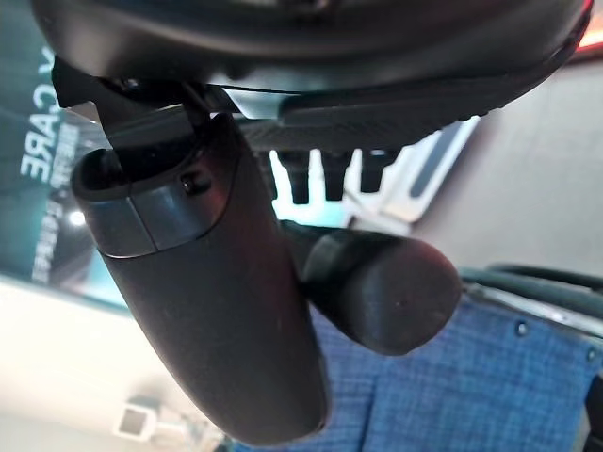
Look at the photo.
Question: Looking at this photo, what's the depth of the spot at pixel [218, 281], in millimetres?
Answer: Approximately 62 mm.

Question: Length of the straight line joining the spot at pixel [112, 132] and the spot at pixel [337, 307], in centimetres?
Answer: Looks like 5.9 cm.

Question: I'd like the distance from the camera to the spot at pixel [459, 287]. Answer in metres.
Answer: Looks like 0.069 m.

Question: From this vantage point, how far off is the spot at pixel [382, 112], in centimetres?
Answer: The spot at pixel [382, 112] sits about 5.8 cm away.

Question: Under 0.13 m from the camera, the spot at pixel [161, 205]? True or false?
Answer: true

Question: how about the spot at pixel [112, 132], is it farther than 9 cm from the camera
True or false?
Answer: false

